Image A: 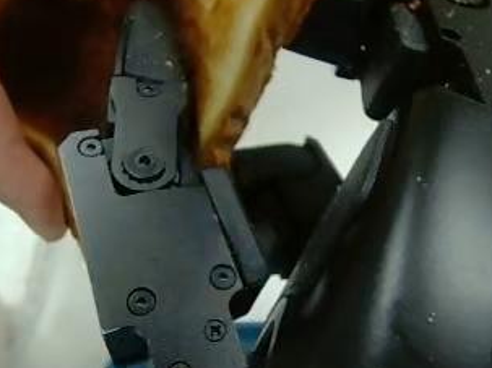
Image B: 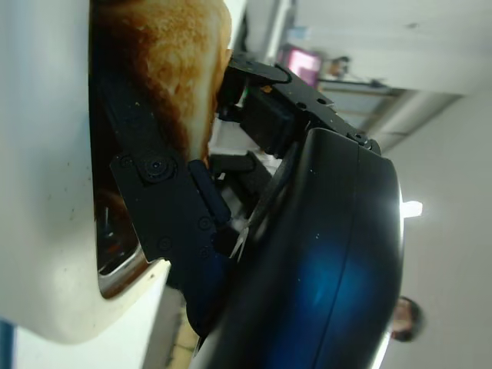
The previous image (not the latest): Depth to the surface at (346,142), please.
In camera coordinates, the surface at (346,142) has a depth of 0.297 m.
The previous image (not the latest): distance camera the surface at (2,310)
The z-distance from the camera to the surface at (2,310) is 0.201 m.
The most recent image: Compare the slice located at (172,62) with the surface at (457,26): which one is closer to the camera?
Between the slice located at (172,62) and the surface at (457,26), the one that comes first in depth is the slice located at (172,62).
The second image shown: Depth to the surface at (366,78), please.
The picture puts the surface at (366,78) at a depth of 2.794 m.
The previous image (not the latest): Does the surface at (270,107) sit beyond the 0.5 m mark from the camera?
No
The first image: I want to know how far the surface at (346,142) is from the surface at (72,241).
The Euclidean distance from the surface at (346,142) to the surface at (72,241) measures 0.166 m.
